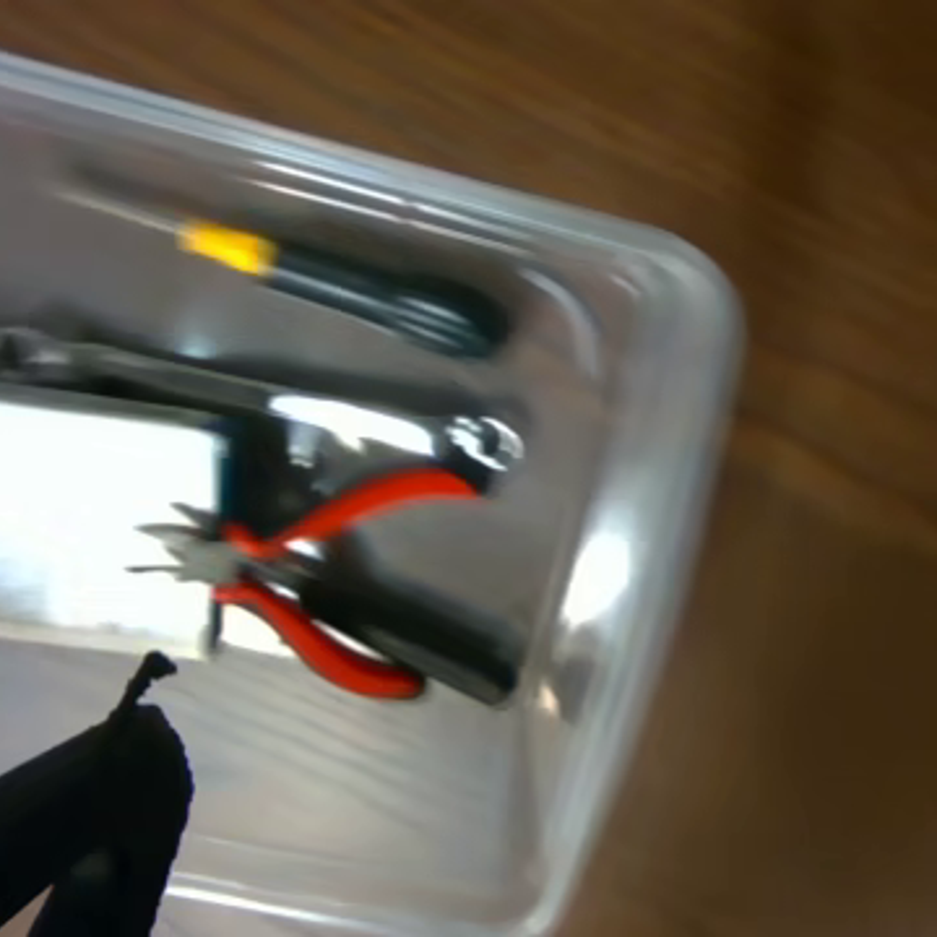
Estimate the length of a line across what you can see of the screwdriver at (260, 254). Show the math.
Actual size ≈ 14.7 cm
Edges: (62, 189), (507, 337)
Size in pixels = √((507 − 62)² + (337 − 189)²) = 469 px
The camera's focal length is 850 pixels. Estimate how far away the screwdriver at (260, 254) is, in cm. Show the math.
Distance = focal length × actual size / size in pixels = 850 × 14.7 / 469 = 26.6 cm
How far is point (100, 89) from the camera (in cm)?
25.5
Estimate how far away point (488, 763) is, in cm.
31.7
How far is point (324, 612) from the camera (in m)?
0.289
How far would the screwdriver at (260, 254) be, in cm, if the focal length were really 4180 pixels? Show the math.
Distance = focal length × actual size / size in pixels = 4180 × 14.7 / 469 = 131.0 cm
